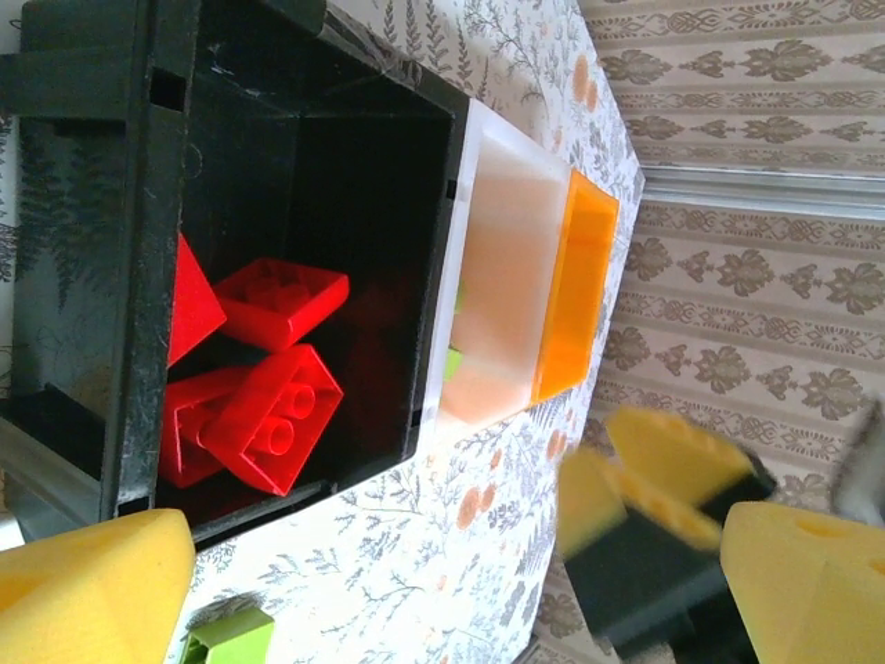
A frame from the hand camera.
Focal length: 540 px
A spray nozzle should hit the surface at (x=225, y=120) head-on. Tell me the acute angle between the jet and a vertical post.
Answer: 0 deg
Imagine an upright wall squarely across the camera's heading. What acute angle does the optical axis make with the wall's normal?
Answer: 30 deg
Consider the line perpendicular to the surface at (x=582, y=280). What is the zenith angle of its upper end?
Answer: 76 deg
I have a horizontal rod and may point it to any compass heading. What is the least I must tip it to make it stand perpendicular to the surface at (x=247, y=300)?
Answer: 3 deg
